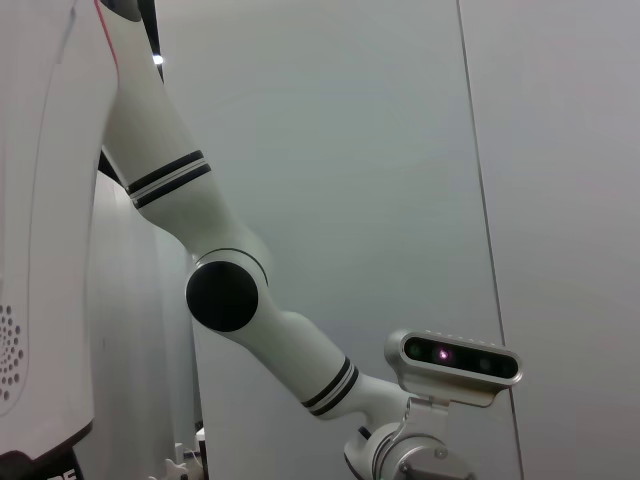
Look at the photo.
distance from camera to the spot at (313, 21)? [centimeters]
Its depth is about 80.4 cm.
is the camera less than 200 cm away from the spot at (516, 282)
Yes.
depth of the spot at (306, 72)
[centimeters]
About 80.2 cm from the camera.
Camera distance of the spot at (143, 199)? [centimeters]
About 46.3 cm from the camera.
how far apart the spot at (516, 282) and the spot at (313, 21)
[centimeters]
About 42.8 cm apart.
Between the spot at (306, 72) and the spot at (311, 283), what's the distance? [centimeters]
About 27.9 cm.
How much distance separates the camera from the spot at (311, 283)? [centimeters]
78.9 cm from the camera.
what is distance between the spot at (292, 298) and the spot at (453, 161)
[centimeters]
Around 27.2 cm, point to point.
